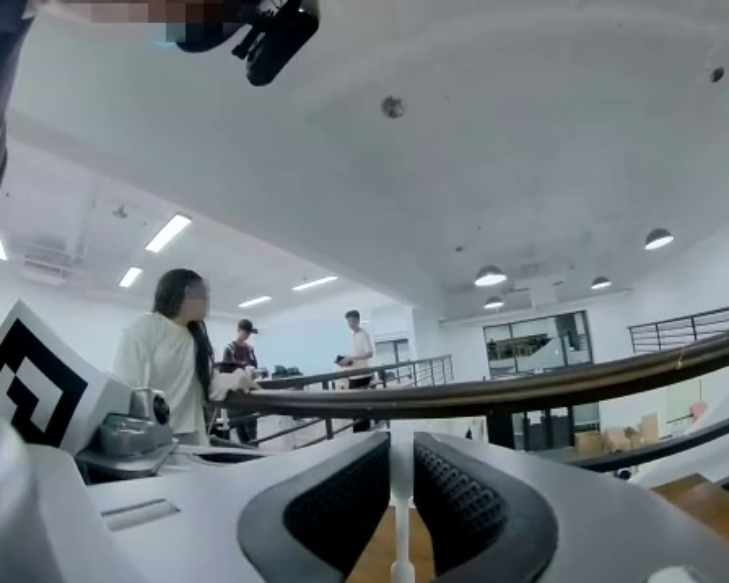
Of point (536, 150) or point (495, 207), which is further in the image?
point (495, 207)

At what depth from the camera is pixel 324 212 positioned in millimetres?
2667

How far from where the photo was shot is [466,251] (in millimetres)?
4953

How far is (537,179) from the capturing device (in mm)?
3008

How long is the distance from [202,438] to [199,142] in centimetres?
183.6

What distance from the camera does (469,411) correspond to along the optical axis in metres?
0.47

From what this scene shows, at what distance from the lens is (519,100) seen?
196.3cm

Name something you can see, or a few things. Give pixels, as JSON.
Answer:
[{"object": "thin white plastic toothbrush", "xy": [401, 572]}]

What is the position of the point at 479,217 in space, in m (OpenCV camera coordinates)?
(1.971, -1.331, 3.934)

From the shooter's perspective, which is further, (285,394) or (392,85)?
(392,85)

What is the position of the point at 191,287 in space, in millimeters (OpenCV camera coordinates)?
(-798, -27, 1046)

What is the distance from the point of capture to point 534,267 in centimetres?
539.2

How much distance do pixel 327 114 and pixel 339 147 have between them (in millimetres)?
456

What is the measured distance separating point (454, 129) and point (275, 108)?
1.91m

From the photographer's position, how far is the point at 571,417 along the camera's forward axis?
4900 millimetres

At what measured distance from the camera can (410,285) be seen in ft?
15.47

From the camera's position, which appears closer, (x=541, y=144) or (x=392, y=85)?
(x=392, y=85)

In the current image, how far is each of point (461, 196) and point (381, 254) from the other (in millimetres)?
1549
